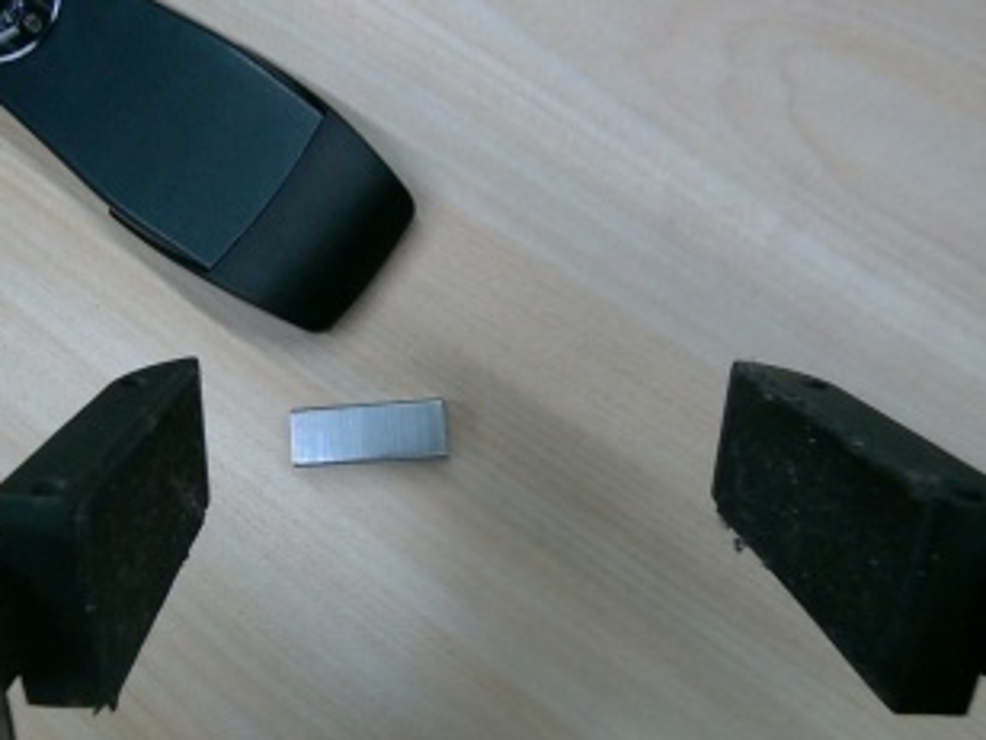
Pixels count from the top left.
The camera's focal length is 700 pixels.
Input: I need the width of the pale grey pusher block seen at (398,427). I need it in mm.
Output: About 12 mm.
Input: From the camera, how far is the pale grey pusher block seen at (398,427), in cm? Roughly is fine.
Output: About 15 cm.
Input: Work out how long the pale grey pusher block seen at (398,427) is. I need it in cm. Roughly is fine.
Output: About 3 cm.
